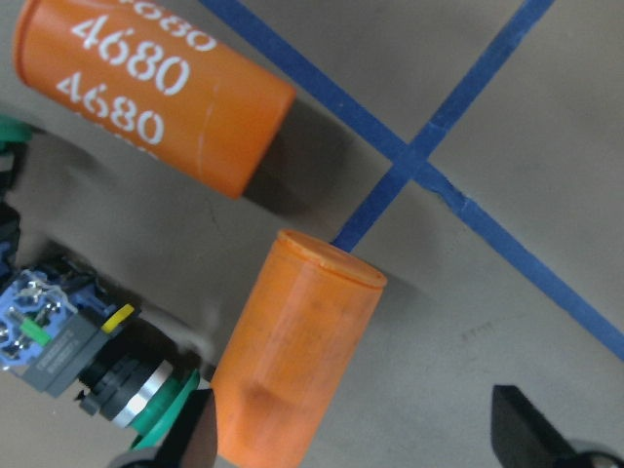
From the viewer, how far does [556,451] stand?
10.9 cm

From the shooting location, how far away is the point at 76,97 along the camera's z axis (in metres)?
0.143

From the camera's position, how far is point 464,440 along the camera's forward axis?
0.216 meters

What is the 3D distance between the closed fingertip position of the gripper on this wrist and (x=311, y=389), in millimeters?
14

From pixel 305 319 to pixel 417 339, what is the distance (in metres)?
0.074

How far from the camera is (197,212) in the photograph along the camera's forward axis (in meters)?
0.188

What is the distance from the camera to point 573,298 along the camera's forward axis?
0.693 ft

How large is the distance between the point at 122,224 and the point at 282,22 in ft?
0.342

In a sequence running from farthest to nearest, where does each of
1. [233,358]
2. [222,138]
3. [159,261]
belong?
[159,261]
[233,358]
[222,138]

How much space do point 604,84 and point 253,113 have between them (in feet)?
0.520

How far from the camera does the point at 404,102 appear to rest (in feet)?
0.623

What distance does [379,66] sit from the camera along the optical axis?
0.187 m

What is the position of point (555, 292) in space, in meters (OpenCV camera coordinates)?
(0.112, 0.026, 0.210)

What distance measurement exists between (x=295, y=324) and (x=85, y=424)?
116 millimetres

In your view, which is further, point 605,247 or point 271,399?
point 605,247

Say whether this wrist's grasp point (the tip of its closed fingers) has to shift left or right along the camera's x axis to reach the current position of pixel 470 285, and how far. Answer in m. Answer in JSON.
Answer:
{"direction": "right", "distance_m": 0.058}

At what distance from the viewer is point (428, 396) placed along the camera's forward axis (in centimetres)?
21.1

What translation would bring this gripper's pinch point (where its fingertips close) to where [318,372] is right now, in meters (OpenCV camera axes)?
(-0.011, -0.009, 0.000)

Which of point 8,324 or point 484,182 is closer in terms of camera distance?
point 8,324

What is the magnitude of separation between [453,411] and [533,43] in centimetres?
16.9

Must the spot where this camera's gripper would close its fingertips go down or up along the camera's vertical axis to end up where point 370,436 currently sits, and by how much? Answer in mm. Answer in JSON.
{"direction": "down", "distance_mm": 36}

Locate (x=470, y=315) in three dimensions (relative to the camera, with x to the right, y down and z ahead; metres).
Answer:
(0.071, 0.036, 0.207)

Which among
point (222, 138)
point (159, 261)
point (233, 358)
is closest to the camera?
point (222, 138)

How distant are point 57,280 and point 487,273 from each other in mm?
179

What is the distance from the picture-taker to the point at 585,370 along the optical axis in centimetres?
21.8

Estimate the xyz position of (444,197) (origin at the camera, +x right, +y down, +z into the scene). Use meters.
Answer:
(0.057, -0.017, 0.198)
